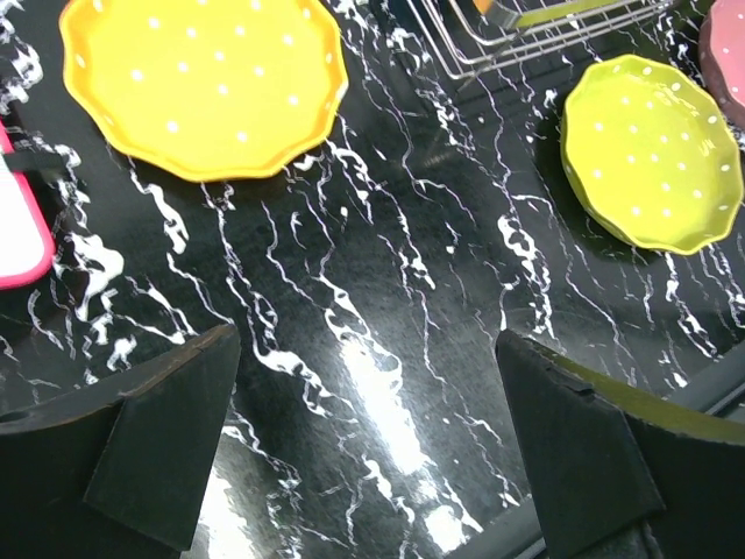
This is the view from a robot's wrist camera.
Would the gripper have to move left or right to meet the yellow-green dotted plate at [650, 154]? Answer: right
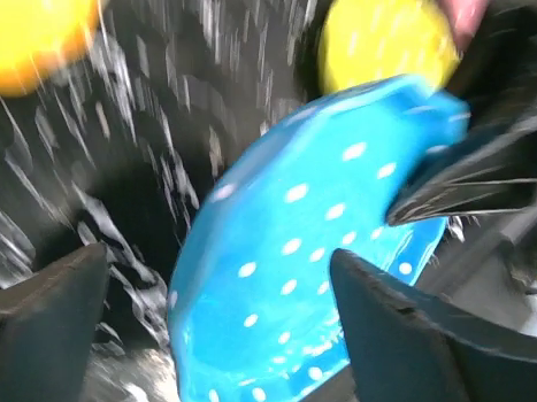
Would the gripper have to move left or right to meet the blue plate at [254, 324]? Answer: right
